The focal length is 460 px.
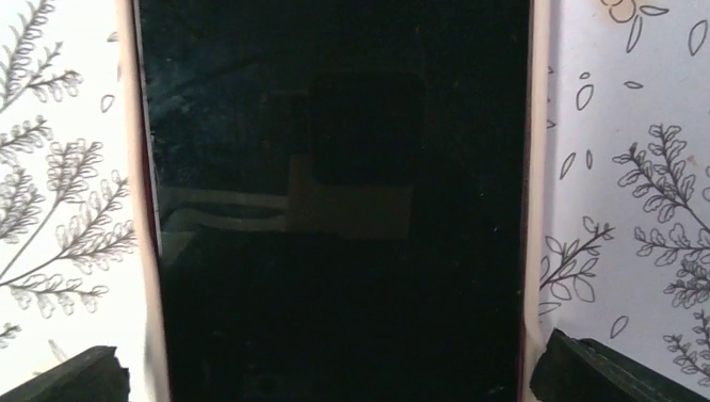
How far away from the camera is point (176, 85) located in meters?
0.094

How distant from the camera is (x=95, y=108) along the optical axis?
95 mm

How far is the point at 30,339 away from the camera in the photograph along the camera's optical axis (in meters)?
0.102

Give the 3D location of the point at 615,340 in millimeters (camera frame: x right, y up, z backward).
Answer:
(57, -31, -101)

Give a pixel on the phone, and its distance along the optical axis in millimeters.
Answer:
[335, 160], 96 millimeters

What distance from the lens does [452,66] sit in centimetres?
9.3

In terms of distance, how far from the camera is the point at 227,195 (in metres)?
0.097

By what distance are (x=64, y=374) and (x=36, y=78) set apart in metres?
0.061

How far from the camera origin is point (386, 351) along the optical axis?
0.101 m

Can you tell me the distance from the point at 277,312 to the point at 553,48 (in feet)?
0.260

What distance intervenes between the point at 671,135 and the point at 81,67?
12.3 cm

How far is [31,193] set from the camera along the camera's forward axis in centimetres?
9.7

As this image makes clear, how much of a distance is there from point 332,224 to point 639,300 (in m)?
0.068

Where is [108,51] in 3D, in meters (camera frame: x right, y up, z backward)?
(-0.052, 0.031, -0.093)

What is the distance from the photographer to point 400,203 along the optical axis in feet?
0.318
